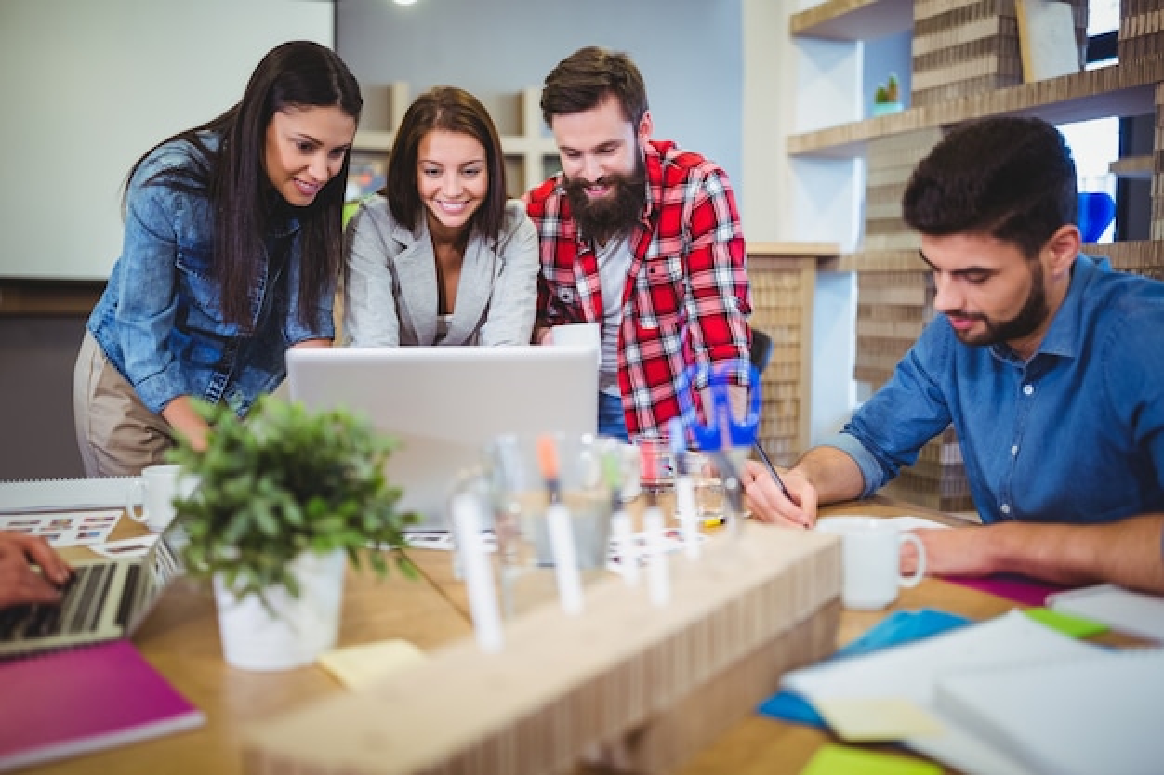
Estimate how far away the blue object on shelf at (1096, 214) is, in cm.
278.5
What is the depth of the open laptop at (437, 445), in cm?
133.6
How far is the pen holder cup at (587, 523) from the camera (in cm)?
109.6
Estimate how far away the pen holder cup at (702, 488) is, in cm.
149.2
